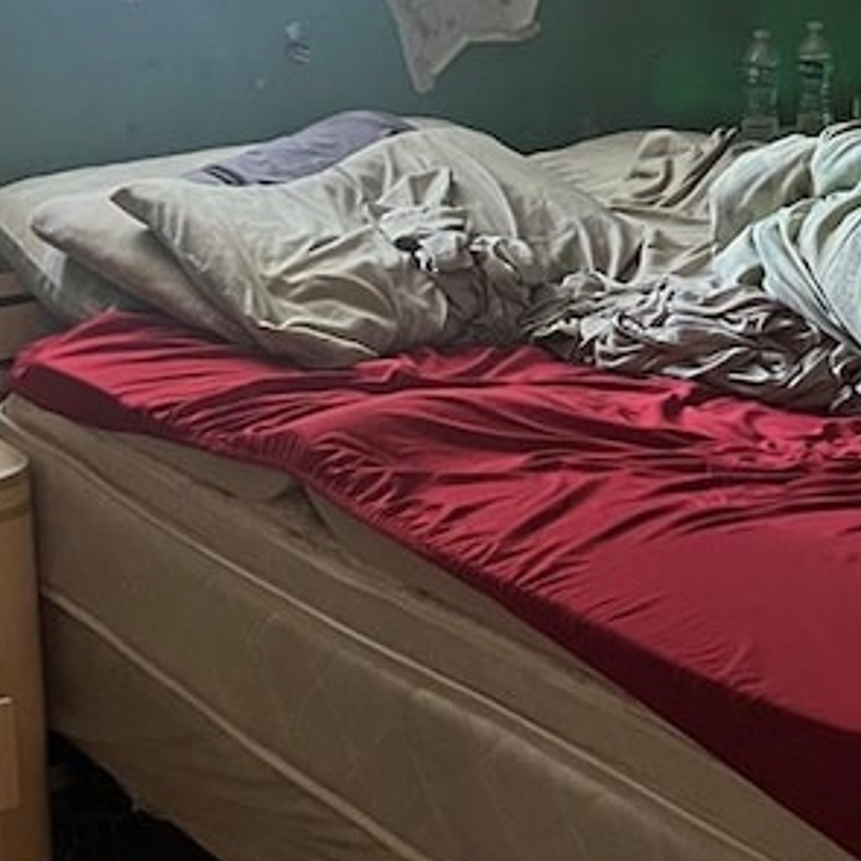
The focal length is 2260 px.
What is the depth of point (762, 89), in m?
3.63
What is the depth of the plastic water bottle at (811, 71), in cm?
366.4
